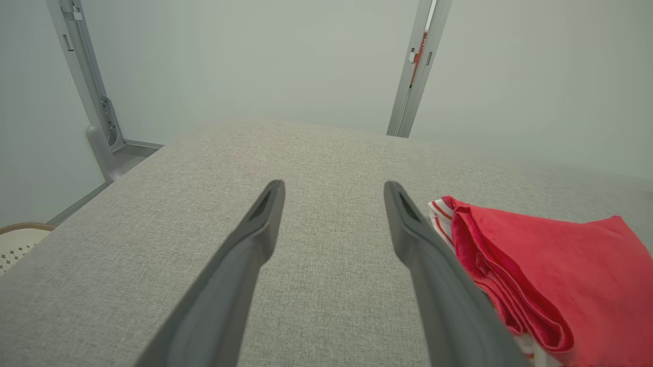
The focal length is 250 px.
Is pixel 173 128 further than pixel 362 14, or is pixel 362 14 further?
pixel 173 128

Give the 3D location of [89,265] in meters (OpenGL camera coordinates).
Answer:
(-0.201, -0.076, -0.201)

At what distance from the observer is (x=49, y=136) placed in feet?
1.745

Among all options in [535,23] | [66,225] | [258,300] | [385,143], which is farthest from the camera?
[535,23]

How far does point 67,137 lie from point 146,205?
545 millimetres

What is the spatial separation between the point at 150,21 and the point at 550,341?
1019mm

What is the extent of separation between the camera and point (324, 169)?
1.115 ft

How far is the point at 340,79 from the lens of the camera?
28.83 inches

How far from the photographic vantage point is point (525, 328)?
153mm

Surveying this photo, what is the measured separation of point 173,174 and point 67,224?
0.376 ft

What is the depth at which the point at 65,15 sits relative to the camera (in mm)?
670

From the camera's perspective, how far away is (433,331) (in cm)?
6.2

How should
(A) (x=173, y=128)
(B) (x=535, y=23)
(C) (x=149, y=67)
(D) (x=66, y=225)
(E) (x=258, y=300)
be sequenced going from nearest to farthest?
(E) (x=258, y=300) → (D) (x=66, y=225) → (B) (x=535, y=23) → (C) (x=149, y=67) → (A) (x=173, y=128)

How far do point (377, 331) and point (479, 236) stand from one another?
0.367 feet

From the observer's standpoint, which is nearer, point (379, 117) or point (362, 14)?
point (362, 14)

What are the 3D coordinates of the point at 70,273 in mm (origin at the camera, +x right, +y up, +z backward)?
(-211, -81, -193)

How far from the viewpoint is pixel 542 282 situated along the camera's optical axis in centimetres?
17.0

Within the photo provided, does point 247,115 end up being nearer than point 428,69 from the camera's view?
No

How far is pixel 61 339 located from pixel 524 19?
951 mm

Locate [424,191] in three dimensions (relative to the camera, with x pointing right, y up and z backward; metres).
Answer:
(0.126, -0.021, -0.318)

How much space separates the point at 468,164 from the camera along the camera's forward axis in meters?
0.401

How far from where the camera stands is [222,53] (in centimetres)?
73.1

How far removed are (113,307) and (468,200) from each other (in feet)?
1.212
